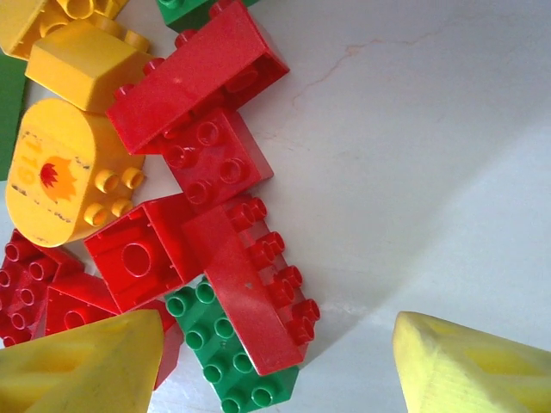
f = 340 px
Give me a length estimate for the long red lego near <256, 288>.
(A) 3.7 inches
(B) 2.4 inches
(B)

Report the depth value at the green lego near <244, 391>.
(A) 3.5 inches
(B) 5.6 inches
(B)

